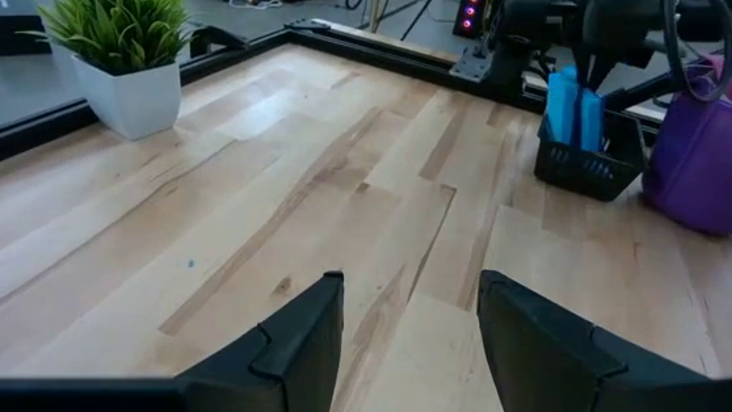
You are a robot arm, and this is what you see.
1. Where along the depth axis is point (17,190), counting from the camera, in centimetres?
34.0cm
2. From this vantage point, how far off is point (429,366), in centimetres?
26.3cm
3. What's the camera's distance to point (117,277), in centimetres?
28.5cm
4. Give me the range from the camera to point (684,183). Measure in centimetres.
41.4cm
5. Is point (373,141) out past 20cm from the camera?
Yes
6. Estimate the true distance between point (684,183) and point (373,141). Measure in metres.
0.323m
